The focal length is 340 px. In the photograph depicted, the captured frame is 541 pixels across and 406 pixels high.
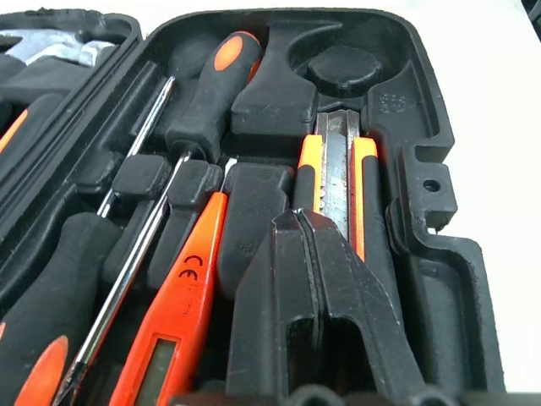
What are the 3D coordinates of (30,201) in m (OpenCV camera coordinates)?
(-0.077, -0.001, 0.107)

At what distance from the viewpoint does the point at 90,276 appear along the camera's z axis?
0.320 feet

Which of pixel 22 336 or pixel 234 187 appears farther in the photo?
pixel 234 187

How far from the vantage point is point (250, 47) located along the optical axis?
156 mm

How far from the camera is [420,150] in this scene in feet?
0.342

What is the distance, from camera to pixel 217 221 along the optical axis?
105 mm

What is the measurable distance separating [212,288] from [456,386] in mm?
59

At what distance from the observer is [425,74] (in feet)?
0.419

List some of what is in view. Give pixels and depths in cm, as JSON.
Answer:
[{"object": "thin orange tester screwdriver", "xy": [182, 296], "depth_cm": 8.5}, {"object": "orange-black utility knife", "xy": [338, 169], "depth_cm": 11.5}]

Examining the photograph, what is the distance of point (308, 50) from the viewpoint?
15.8cm

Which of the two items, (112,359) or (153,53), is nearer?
(112,359)

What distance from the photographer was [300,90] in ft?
0.447

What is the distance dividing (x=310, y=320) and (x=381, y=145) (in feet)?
0.250

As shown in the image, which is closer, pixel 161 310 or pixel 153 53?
pixel 161 310

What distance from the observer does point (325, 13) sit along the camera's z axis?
0.159 meters

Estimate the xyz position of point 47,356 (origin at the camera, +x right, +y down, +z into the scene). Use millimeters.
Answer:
(-55, 37, 82)

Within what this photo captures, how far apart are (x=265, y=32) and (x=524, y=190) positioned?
0.138 metres

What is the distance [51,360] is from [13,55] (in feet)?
0.516
